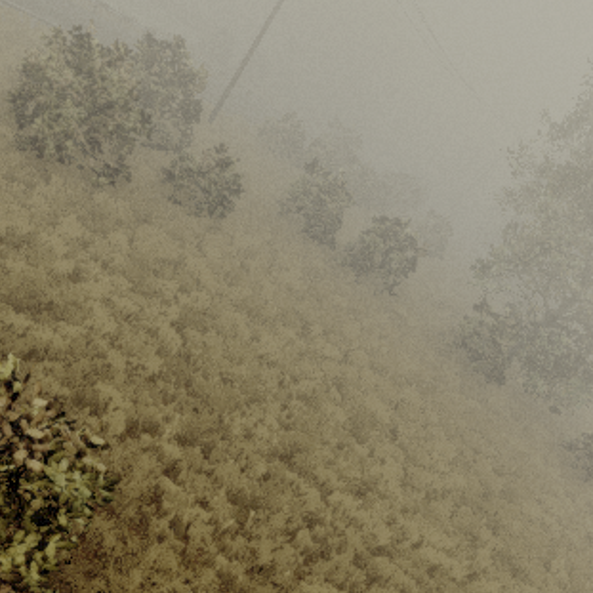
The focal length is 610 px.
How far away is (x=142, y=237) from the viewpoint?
49.2 feet

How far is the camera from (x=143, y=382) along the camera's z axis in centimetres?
1073

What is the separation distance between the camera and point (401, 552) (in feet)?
33.2

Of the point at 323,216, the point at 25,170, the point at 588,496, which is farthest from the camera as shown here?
the point at 323,216

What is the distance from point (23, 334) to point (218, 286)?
18.7ft

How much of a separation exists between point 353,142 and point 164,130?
2439cm

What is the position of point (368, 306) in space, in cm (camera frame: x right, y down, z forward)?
(265, 45, 2218)

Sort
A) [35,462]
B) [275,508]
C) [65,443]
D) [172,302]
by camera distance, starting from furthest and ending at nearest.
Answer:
[172,302] > [275,508] > [65,443] > [35,462]

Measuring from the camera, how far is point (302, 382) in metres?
13.5

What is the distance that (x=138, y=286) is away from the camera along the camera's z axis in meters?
13.1

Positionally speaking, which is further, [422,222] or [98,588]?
[422,222]

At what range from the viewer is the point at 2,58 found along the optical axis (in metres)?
20.8

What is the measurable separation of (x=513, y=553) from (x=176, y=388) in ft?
26.1

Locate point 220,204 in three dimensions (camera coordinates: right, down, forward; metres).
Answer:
(-2.44, -2.83, 20.52)

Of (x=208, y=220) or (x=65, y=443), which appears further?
(x=208, y=220)

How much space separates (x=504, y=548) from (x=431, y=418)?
4.80 m

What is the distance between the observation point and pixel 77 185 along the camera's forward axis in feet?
52.1

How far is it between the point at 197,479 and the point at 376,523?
13.4 ft

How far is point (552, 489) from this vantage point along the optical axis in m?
17.2

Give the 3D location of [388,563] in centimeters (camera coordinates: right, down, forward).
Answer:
(148, 432, 929)

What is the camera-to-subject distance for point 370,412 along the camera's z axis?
1346cm

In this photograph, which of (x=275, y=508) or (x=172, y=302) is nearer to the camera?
(x=275, y=508)

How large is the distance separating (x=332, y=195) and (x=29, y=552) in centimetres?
2167
